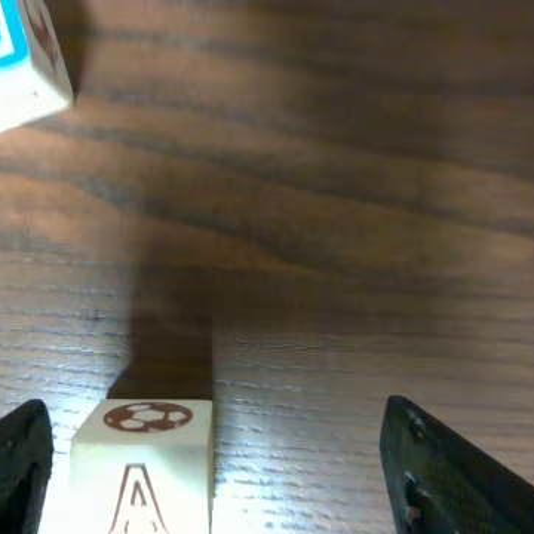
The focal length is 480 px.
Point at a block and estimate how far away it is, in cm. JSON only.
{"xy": [141, 445], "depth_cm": 10.3}
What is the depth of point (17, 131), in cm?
13.4
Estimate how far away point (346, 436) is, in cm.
13.1
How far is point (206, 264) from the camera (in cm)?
13.2
